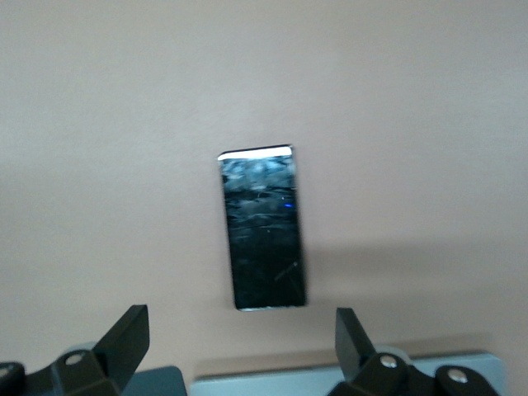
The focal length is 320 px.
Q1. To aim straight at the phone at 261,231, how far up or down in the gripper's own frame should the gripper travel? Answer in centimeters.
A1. 1.2 cm up.

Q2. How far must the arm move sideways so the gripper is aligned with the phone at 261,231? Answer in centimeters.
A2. 0.8 cm to the right.

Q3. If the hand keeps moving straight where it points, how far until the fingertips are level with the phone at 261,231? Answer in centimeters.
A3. 14.8 cm.

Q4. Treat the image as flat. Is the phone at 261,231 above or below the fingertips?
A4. Above.

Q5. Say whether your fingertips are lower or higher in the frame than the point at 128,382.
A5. Higher.

